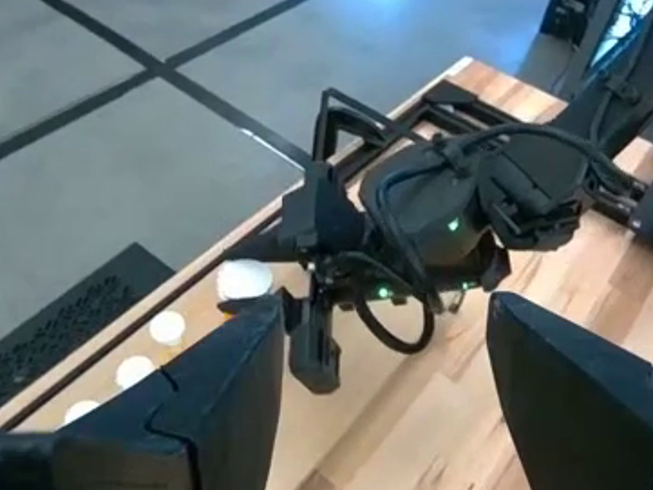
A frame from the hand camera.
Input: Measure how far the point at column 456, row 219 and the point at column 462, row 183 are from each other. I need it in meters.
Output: Around 0.023 meters
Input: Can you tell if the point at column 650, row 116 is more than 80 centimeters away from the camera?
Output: No
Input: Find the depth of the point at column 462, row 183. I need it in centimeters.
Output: Around 35.7 centimeters
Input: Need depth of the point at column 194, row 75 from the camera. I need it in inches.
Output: Around 87.8 inches
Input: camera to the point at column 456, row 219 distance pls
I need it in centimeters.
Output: Around 35.6 centimeters
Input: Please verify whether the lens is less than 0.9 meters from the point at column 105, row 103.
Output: No
